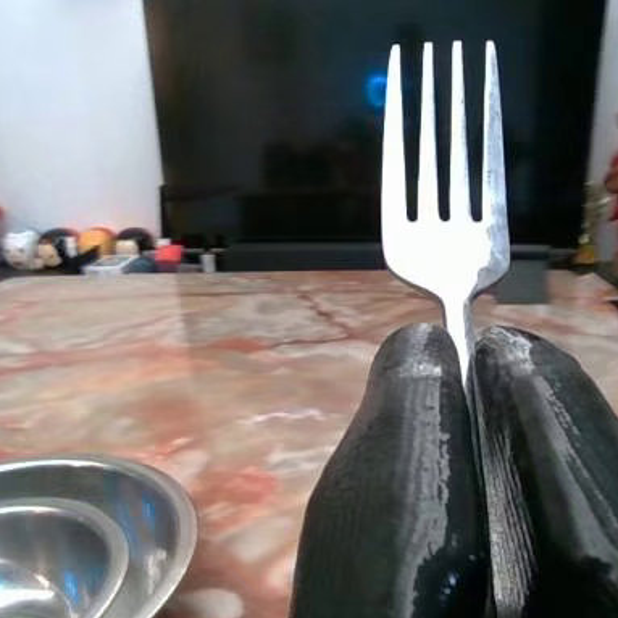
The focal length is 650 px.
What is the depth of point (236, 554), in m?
0.311
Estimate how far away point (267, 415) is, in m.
0.469
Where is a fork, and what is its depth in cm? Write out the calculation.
Pixel: (452, 258)
Opposite edges: (380, 226), (506, 218)
Size in pixels = √((506 - 380)² + (226 - 218)²) = 126 px
Actual size ≈ 2.4 cm
Distance = focal length × actual size / size in pixels = 650 × 2.4 / 126 = 12.4 cm
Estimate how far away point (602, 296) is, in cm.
79.0
